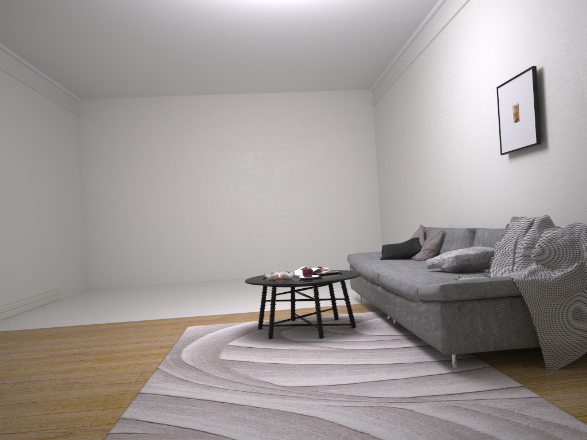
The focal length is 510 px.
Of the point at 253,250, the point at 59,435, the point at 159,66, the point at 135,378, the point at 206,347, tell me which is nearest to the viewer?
the point at 59,435

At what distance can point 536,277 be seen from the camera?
9.20ft

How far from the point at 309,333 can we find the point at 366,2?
360 centimetres

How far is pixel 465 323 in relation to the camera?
2.79 m

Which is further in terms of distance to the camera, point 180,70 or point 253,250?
point 253,250

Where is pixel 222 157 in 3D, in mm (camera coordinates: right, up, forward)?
(-1584, 1090, 8824)

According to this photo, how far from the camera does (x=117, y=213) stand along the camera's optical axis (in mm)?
8633

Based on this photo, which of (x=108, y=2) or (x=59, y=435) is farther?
(x=108, y=2)

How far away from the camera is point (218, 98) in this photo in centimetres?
882

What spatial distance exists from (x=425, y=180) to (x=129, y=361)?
4.28 m

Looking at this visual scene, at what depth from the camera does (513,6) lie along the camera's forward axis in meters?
4.06

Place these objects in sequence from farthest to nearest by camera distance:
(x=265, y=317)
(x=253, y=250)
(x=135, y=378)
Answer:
1. (x=253, y=250)
2. (x=265, y=317)
3. (x=135, y=378)

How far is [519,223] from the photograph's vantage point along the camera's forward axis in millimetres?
3264

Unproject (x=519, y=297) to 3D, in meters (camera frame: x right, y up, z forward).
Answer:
(1.15, -0.43, 2.83)

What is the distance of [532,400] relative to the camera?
2.29m

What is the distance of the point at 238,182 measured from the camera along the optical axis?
8.84 metres

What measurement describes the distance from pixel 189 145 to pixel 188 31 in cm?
303

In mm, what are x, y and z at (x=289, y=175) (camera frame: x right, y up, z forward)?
(-423, 791, 8932)

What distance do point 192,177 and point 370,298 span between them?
16.8 ft

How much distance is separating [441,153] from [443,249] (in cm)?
149

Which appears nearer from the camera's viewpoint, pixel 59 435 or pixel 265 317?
pixel 59 435

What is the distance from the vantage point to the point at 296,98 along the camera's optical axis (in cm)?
896

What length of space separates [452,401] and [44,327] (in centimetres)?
422
